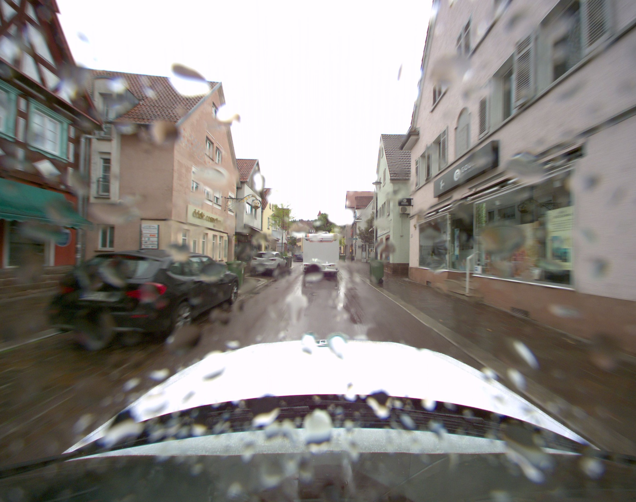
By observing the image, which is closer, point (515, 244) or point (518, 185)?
point (518, 185)

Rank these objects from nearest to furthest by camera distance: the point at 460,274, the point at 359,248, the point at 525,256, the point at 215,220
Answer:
1. the point at 525,256
2. the point at 460,274
3. the point at 215,220
4. the point at 359,248

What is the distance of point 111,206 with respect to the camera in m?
11.7

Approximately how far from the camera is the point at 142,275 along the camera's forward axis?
3.68 m

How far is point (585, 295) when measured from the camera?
3.94 meters

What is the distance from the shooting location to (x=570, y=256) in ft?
13.7

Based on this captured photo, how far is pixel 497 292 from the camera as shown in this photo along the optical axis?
6030mm

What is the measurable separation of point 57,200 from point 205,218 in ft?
25.9

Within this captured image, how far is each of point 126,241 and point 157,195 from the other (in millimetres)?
2668

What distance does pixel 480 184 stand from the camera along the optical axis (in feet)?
22.4

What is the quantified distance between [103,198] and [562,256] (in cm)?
1682

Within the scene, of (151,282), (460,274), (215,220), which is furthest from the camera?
(215,220)

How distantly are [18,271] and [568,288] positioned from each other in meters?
12.9

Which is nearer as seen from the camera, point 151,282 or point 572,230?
point 151,282

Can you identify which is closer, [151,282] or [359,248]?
[151,282]

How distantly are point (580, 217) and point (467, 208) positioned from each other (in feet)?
13.5

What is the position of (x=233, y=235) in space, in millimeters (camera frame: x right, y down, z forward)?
(-7772, -1231, 20844)

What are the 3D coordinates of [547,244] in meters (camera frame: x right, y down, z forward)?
(4.75, -0.10, 5.03)

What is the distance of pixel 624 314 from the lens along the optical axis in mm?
3419

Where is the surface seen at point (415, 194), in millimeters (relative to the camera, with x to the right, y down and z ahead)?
(4809, -2792, 12320)

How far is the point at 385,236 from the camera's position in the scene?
19.0m

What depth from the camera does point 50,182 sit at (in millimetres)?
7399

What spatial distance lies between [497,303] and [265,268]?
11503mm
